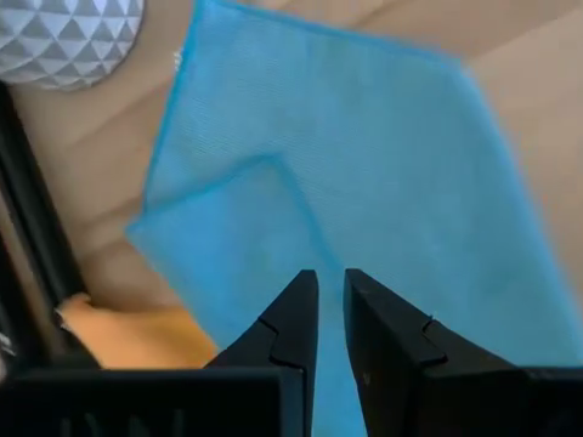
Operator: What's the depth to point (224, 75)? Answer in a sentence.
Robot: The depth is 25.2 centimetres.
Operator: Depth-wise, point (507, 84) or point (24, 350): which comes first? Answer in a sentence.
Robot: I'd say point (507, 84).
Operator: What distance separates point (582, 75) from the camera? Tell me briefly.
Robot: Roughly 20.7 centimetres.
